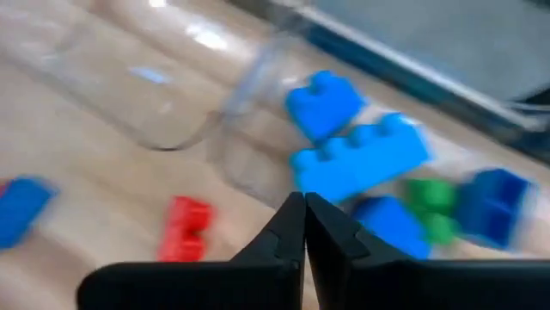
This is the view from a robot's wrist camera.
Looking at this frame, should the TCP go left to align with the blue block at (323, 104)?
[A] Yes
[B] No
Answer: B
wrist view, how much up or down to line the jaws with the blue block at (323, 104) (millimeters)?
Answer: 6 millimeters up
